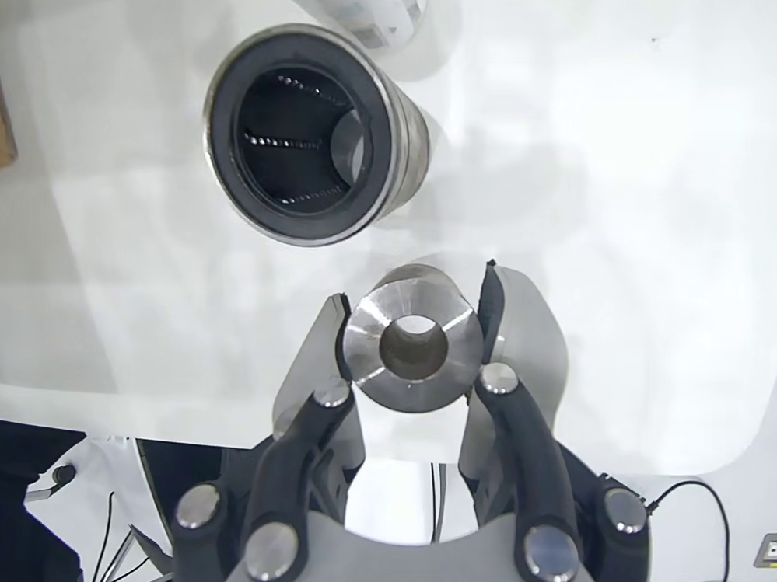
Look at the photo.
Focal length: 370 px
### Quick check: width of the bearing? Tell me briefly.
The bearing has a width of 0.052 m.

